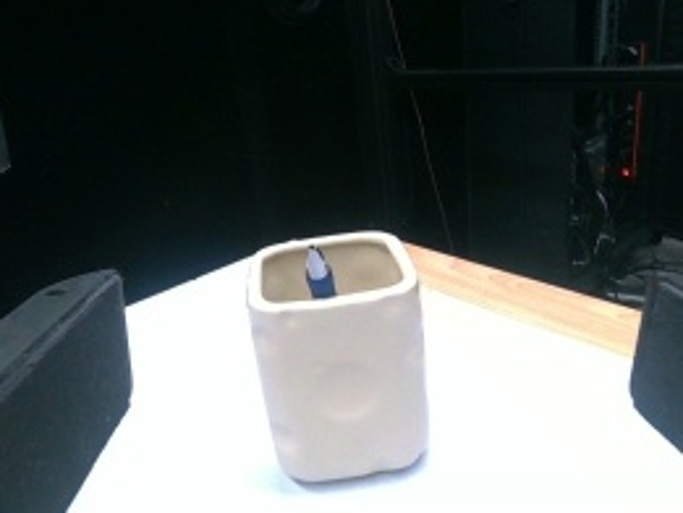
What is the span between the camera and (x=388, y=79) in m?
1.449

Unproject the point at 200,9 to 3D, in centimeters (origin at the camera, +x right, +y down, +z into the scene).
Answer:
(-31.8, -55.5, 126.1)

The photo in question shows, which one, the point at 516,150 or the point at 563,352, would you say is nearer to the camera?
the point at 563,352

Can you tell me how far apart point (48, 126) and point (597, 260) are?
157.2cm

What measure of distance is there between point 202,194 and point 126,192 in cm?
18.5

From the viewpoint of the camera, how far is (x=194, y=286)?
0.566 m

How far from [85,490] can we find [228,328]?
188mm

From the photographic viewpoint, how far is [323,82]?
4.962ft

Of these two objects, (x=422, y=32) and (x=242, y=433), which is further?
(x=422, y=32)

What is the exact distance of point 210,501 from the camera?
0.963 ft

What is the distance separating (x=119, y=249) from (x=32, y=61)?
16.49 inches

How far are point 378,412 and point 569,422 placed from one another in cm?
12.3

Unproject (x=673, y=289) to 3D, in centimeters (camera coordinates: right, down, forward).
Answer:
(5.0, 0.5, 8.8)

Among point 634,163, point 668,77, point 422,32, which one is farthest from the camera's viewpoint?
point 634,163

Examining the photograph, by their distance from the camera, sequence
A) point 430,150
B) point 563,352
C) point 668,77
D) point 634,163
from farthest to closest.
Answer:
point 634,163, point 430,150, point 668,77, point 563,352

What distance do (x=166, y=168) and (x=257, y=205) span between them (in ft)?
0.878

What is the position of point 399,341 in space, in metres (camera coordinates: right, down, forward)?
(0.026, 0.039, 0.265)

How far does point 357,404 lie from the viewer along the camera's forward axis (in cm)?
27.5

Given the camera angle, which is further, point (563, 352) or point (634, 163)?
point (634, 163)

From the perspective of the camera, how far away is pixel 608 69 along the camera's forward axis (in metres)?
1.042

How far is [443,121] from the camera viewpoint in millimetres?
1466

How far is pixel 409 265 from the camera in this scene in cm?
28.0

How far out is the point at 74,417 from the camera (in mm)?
77
